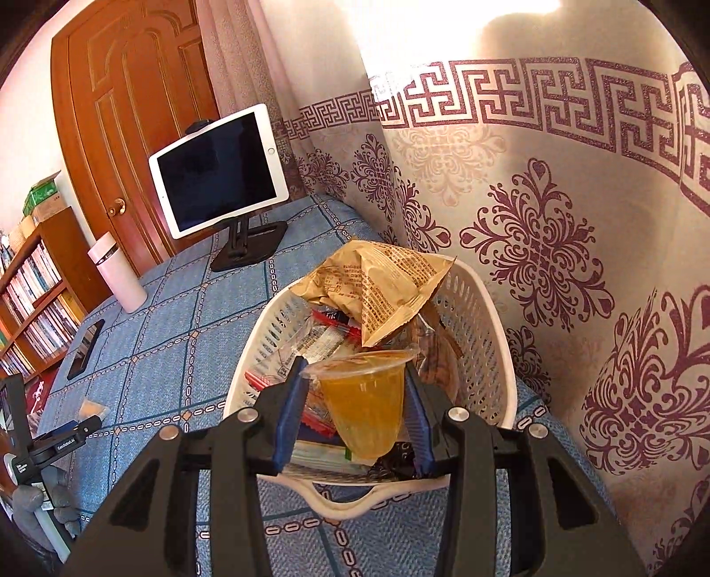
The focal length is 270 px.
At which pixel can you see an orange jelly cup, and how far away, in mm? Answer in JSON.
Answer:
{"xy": [364, 401], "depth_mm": 99}

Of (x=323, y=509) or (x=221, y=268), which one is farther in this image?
(x=221, y=268)

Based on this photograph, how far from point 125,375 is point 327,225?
0.42 m

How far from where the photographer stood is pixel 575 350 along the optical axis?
159 millimetres

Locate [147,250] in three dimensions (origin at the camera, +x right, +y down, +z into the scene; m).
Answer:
(-0.871, -0.179, 0.903)

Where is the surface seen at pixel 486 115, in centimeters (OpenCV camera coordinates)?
(9.2, -12.3, 14.3)

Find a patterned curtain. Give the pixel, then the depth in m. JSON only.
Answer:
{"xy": [554, 221], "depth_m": 0.144}

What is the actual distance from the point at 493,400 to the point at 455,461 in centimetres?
7.0

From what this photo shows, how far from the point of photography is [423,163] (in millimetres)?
189

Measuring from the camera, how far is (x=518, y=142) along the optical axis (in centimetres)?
13.8

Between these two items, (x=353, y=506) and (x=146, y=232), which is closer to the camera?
(x=353, y=506)

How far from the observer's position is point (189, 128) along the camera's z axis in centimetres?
31.7

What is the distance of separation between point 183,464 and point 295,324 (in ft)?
0.56

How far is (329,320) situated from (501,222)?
0.15 m

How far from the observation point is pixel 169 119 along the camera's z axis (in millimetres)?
677

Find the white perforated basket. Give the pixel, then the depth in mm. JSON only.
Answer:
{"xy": [477, 310], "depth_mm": 157}

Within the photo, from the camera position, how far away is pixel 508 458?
61 millimetres

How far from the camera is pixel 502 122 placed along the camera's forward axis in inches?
5.45

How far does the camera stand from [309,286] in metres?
0.19

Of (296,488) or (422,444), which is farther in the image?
(296,488)

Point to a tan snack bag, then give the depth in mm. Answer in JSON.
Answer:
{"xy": [381, 284], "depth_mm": 152}
